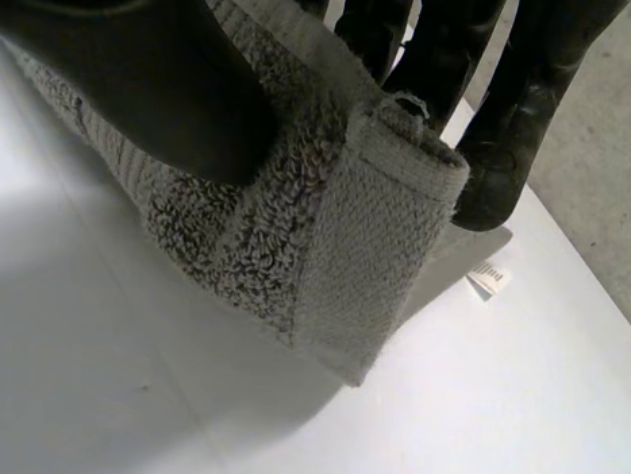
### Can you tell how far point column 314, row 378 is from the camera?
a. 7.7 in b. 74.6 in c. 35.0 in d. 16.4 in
a.

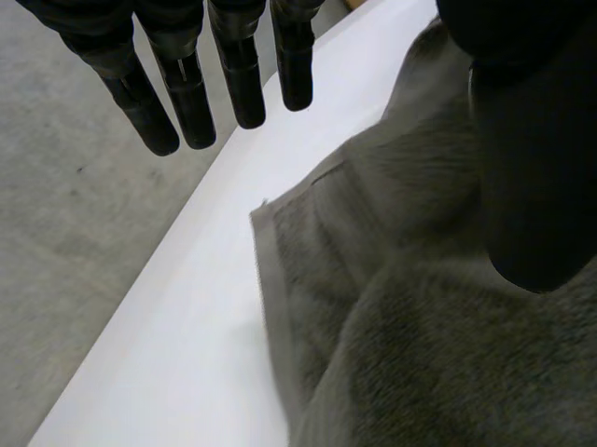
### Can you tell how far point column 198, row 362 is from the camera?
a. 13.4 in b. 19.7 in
a.

